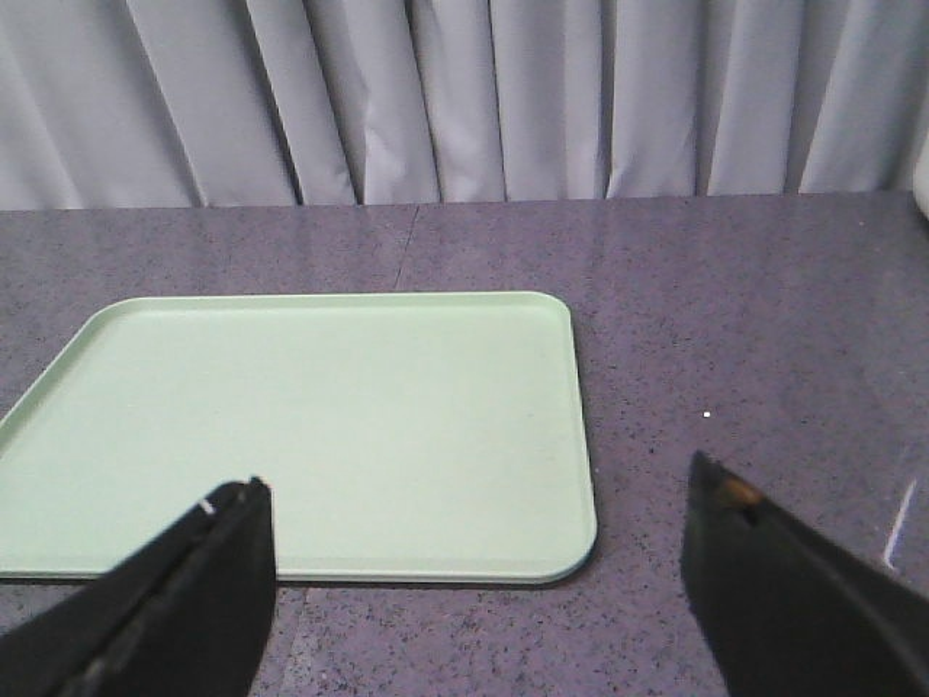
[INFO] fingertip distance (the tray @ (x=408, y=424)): 13.4 inches
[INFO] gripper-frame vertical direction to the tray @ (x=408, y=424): down
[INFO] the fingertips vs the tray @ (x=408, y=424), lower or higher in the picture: lower
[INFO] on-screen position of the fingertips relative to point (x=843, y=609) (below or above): above
